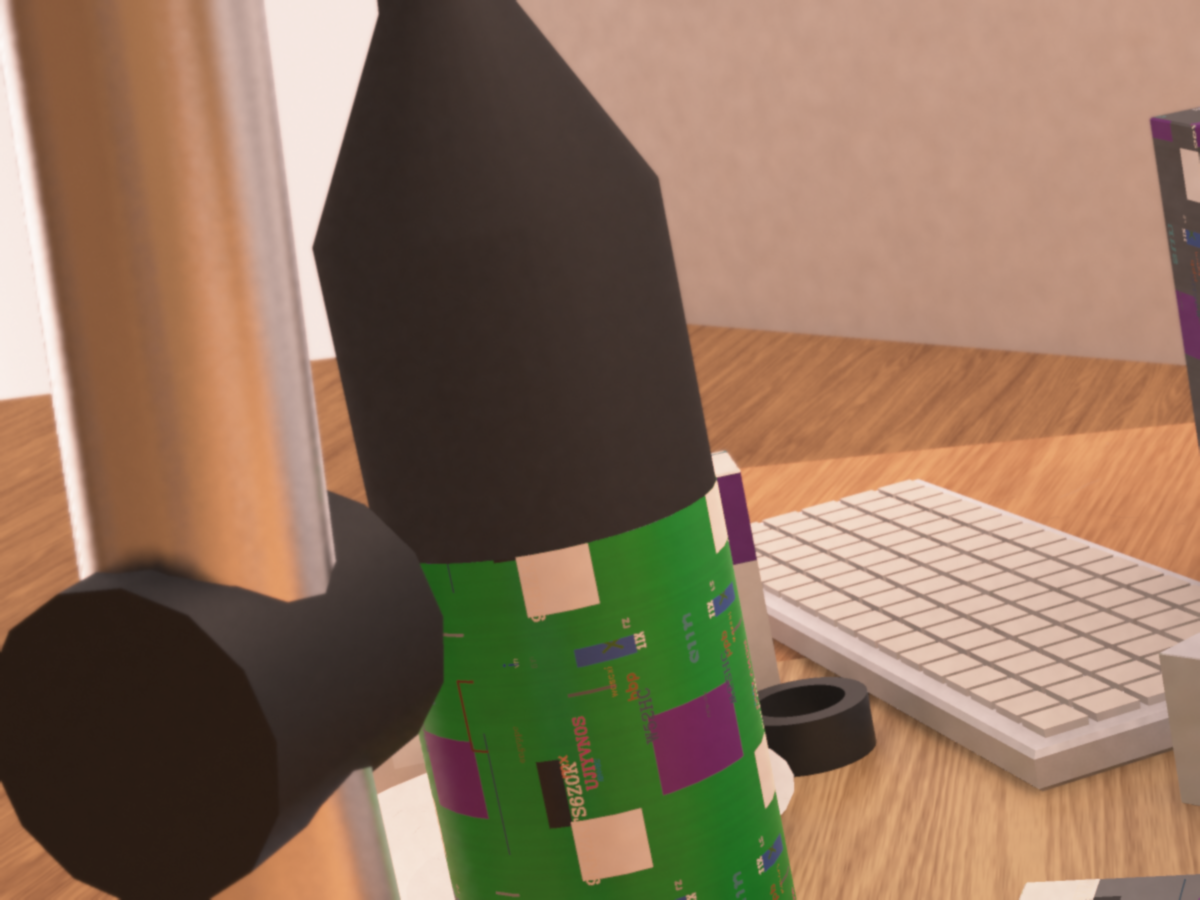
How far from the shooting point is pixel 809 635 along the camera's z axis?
1005 mm

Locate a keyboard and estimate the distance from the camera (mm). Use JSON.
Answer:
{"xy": [982, 625], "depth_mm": 966}

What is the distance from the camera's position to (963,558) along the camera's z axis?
3.443 ft

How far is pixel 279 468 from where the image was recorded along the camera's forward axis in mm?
437

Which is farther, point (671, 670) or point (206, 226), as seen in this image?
point (671, 670)

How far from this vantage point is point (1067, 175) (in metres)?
4.426

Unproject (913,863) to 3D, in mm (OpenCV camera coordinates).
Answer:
(96, 126, 800)

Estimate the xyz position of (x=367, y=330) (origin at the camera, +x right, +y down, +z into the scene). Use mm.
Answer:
(-56, -29, 627)

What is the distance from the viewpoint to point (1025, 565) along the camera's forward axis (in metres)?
1.025

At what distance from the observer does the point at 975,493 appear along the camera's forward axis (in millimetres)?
1212

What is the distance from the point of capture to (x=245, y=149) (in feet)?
1.395

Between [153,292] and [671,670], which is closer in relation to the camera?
[153,292]

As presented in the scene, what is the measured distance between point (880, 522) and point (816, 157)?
395.7cm

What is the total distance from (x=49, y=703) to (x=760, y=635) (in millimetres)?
526

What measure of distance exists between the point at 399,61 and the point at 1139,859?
0.330m

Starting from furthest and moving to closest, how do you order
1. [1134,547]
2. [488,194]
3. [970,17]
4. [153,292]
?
[970,17] > [1134,547] > [488,194] > [153,292]

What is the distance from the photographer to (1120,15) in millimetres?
4209

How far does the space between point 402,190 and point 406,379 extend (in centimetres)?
4.5
